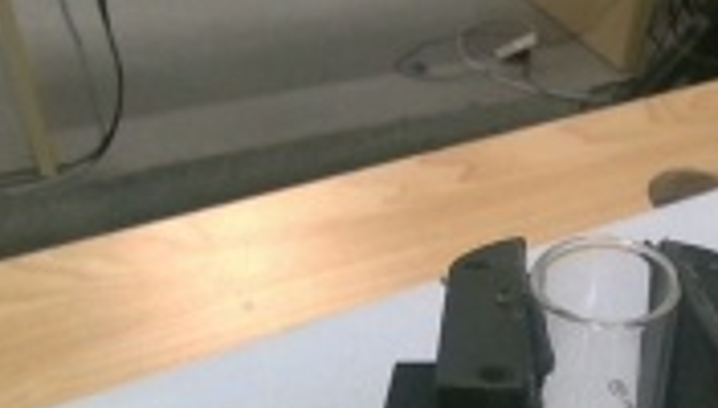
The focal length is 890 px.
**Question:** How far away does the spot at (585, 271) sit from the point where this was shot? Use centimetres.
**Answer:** Looks like 9.7 cm.

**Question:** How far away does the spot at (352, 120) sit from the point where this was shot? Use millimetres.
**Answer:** 1708 mm.

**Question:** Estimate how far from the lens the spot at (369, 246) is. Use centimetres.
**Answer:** I'd say 37.2 cm.

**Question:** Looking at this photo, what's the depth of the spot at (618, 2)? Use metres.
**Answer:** 1.804 m.

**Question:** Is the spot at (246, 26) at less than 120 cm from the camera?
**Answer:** Nope.

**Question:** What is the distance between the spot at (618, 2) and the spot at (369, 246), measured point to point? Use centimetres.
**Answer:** I'd say 158.5 cm.

